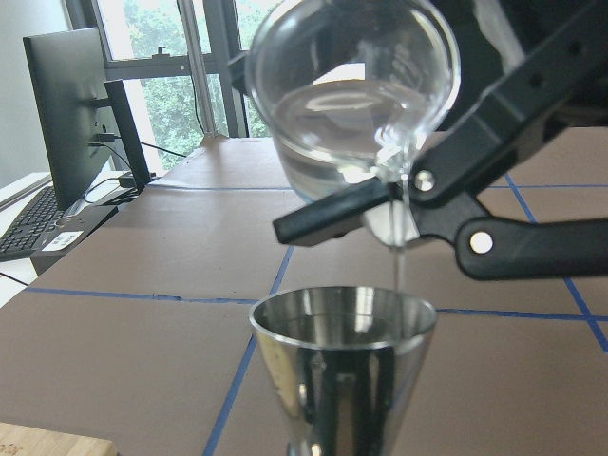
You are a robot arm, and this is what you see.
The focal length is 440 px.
Tell me whether the metal cup seen at [342, 371] is closer to the camera than the surface at [265, 180].
Yes
How far into the scene is the surface at [249, 411], counting from the camera? Give it in m. Just the number.
0.449
Estimate the distance between the camera and the surface at [359, 400]. Give it in m. Just the number.
0.175
